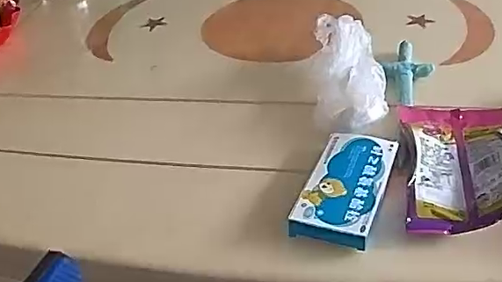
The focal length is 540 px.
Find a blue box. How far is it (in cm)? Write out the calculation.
Location: (338, 190)
Opposite edges: (309, 176), (380, 201)
Apparent size = sqrt((380 - 309)^2 + (201 - 176)^2) = 75 px
Physical size: about 6.3 cm
Distance from the camera = focal length * physical size / apparent size = 540 * 6.3 / 75 = 45.4 cm
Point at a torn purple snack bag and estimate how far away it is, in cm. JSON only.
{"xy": [457, 166], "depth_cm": 47.1}
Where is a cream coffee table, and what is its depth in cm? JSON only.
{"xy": [146, 213], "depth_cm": 45.2}
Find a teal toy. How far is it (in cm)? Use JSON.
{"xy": [405, 73], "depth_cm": 57.6}
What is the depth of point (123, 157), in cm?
51.5
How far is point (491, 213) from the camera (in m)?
0.40
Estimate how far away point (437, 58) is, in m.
0.62
